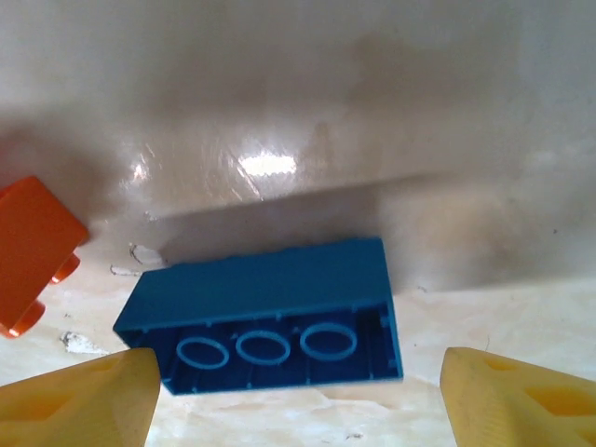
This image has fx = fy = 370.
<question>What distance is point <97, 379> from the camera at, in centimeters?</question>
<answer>Roughly 7.3 centimeters.</answer>
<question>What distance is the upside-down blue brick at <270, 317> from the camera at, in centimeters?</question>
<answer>Roughly 8.6 centimeters.</answer>
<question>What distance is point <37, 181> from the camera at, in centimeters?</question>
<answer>Roughly 8.7 centimeters.</answer>
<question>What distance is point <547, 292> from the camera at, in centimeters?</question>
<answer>Roughly 10.3 centimeters.</answer>
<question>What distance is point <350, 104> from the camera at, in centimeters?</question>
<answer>Roughly 7.3 centimeters.</answer>
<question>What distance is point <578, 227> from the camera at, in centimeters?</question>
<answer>Roughly 8.9 centimeters.</answer>
